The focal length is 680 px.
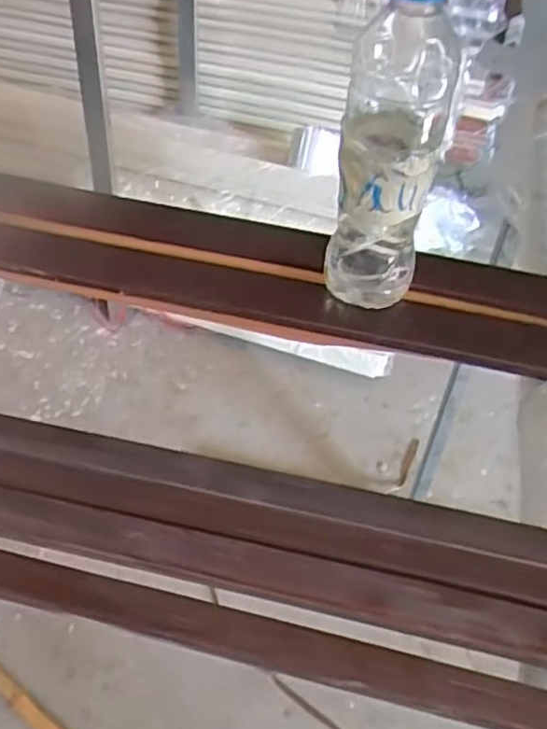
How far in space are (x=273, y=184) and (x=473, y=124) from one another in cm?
78.6

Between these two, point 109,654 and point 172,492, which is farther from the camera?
point 109,654

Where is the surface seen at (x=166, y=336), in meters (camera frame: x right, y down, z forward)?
(-0.273, -0.072, 1.749)

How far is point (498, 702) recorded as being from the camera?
303mm

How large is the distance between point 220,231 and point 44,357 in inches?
51.00

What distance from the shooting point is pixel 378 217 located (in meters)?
0.422

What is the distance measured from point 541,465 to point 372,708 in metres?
0.912

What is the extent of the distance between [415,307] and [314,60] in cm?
141.8

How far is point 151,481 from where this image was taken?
381 mm

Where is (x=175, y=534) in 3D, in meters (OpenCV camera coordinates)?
(-0.051, 0.088, 0.360)

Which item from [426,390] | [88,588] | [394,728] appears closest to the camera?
[88,588]

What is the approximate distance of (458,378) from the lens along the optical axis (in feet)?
3.371

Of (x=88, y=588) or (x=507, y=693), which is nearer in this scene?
(x=507, y=693)

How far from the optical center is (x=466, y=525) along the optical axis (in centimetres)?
36.5

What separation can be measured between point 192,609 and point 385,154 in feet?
0.866

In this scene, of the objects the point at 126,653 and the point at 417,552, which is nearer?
the point at 417,552

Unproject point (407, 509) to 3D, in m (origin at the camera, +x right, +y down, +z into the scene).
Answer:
(0.073, 0.079, 0.375)

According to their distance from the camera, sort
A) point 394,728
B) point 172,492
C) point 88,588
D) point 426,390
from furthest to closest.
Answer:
point 426,390 > point 394,728 > point 172,492 > point 88,588

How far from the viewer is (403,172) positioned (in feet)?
1.289

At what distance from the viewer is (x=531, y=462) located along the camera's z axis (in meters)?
0.428

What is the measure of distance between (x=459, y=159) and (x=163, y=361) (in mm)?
1130

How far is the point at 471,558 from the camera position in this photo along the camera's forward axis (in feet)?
1.149

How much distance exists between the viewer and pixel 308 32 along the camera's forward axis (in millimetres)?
1632
